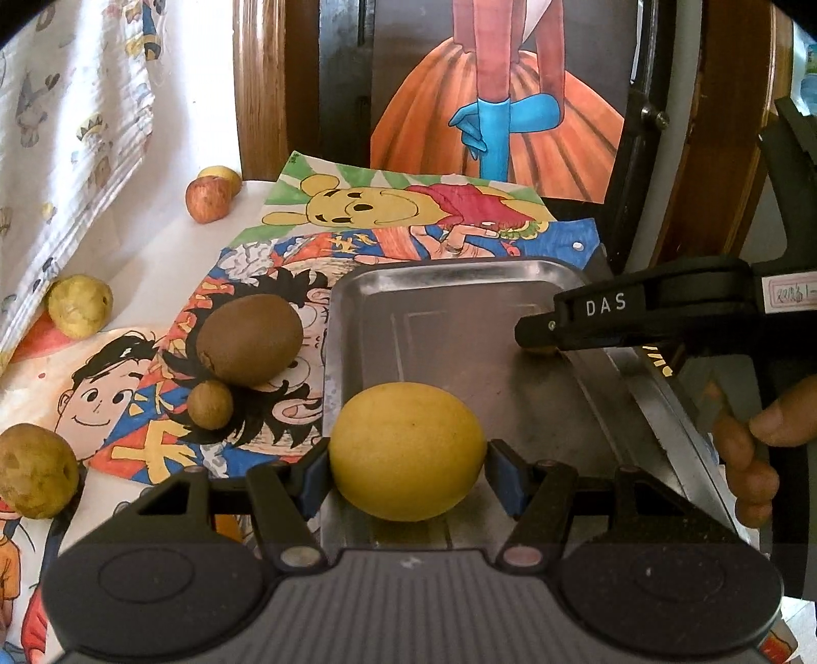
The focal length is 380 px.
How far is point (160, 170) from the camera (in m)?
0.365
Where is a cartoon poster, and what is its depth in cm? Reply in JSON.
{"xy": [514, 91], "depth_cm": 63.0}
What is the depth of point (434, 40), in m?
0.542
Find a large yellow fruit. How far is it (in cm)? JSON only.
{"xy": [407, 446], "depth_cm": 11.9}
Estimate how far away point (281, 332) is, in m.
0.206
